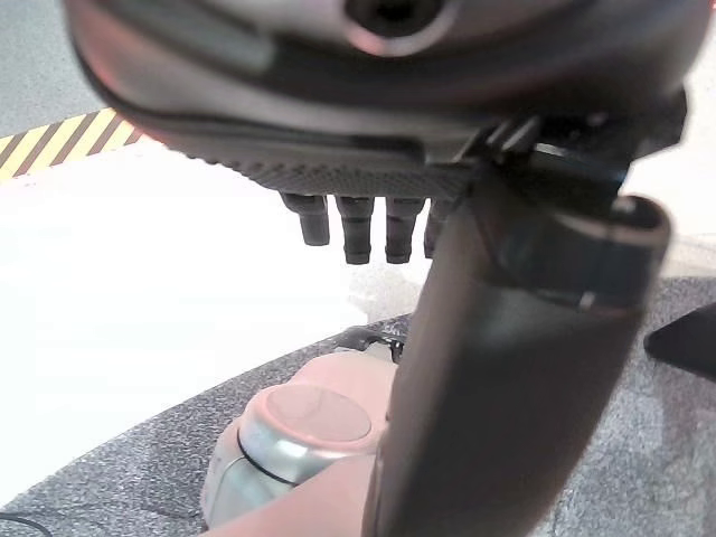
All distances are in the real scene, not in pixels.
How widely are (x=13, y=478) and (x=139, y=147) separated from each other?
557 millimetres

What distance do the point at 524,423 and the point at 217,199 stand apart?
0.621 meters

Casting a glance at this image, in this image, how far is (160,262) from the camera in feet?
1.842

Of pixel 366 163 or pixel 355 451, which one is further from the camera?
pixel 355 451

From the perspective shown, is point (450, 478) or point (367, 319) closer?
point (450, 478)

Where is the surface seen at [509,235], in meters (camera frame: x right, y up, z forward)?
(0.023, 0.008, 0.059)

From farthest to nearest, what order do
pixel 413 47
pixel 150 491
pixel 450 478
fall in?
pixel 150 491, pixel 450 478, pixel 413 47

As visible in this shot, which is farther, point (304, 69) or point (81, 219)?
point (81, 219)

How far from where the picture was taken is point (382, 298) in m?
0.557

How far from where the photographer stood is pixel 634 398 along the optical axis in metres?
0.534

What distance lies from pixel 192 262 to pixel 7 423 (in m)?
0.362

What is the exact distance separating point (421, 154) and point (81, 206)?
731 mm

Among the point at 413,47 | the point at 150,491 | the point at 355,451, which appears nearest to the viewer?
the point at 413,47

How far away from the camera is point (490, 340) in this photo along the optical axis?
64 mm

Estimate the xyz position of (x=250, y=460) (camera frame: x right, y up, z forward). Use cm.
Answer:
(-6.5, -9.3, 17.6)

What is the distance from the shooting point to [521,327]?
2.40 inches

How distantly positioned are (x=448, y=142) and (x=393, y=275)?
1.647 feet

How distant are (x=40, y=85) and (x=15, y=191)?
0.220 metres

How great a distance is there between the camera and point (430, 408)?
0.251ft

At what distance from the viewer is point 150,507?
489 millimetres

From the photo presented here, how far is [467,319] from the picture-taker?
66mm

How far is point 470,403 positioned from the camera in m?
0.070

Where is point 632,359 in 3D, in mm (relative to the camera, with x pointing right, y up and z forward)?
(416, -125, 547)
